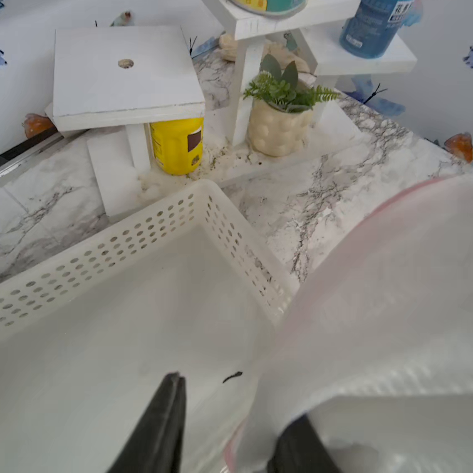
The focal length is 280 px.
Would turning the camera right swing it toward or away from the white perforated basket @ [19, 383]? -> Away from
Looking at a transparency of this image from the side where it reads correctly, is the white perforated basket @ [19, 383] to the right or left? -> Left
